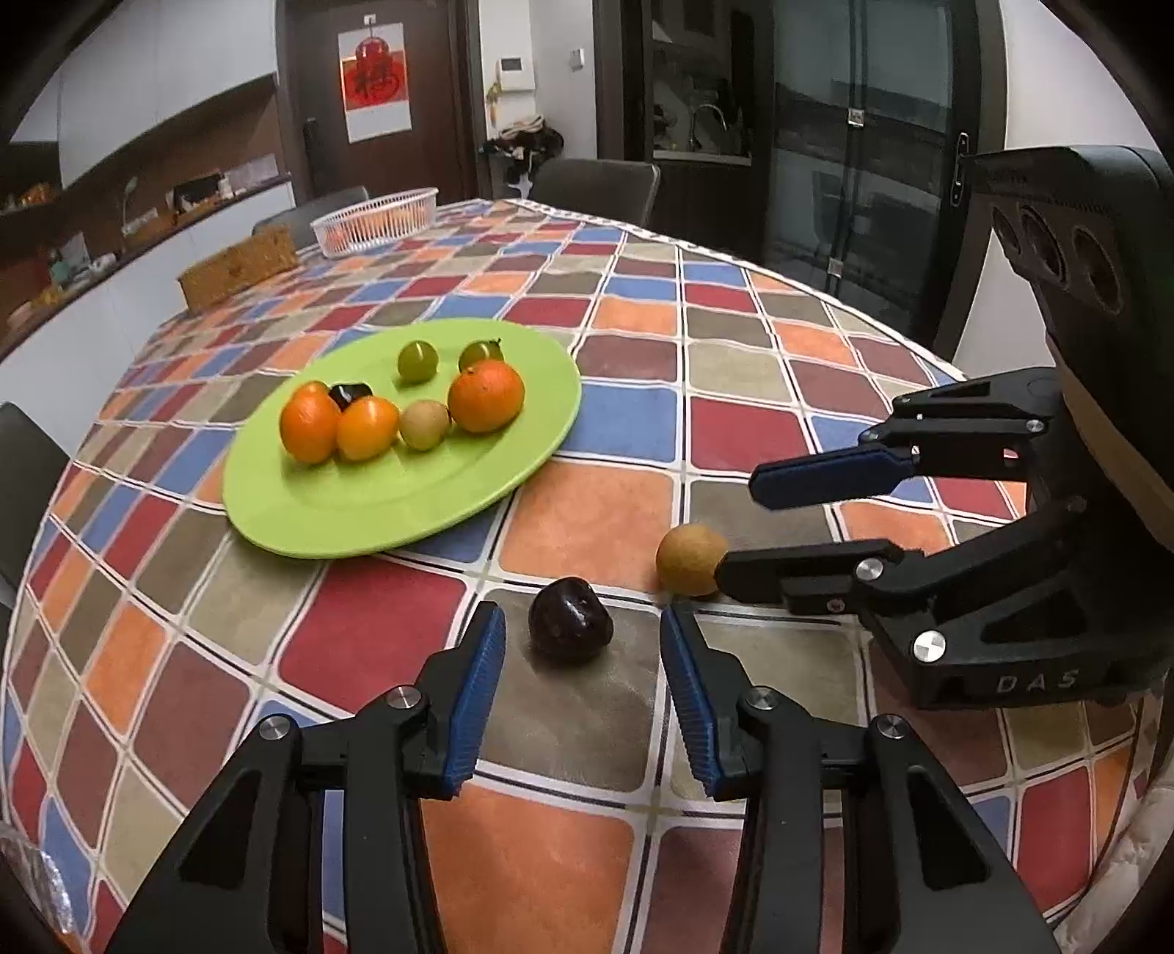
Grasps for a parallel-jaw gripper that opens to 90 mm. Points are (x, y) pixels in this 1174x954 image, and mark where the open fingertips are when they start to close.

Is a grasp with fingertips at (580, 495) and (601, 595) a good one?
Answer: No

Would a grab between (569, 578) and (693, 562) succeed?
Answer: No

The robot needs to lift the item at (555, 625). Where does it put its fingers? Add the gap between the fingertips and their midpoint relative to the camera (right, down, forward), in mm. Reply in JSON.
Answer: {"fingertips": [[502, 636], [640, 622]], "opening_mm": 49, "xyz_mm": [-4, 46, 153]}

